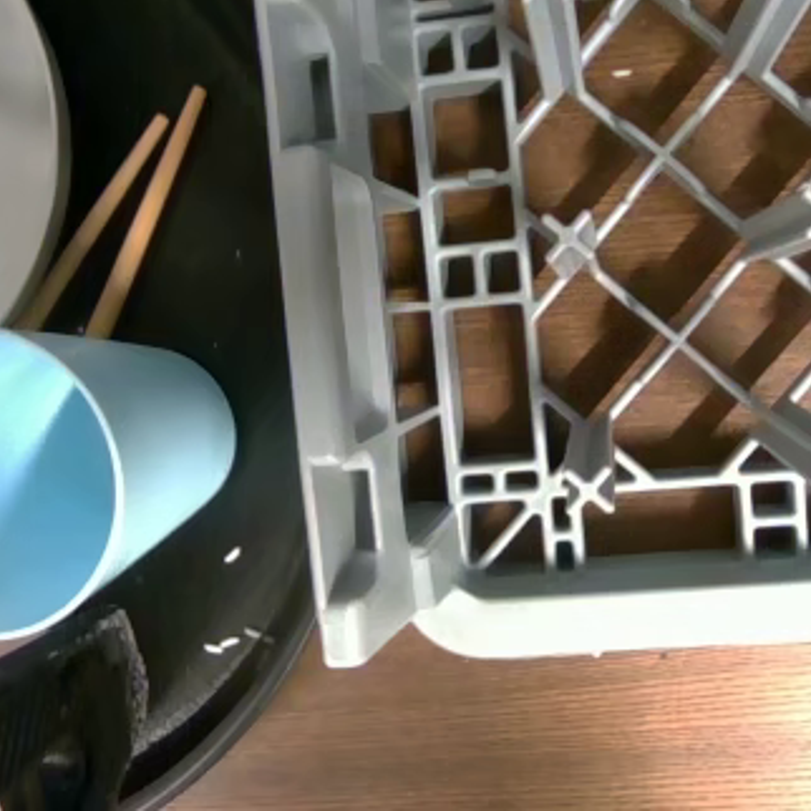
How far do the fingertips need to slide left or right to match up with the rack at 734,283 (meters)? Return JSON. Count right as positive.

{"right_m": 0.065}

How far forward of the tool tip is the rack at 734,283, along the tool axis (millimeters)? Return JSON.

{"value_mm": 172}

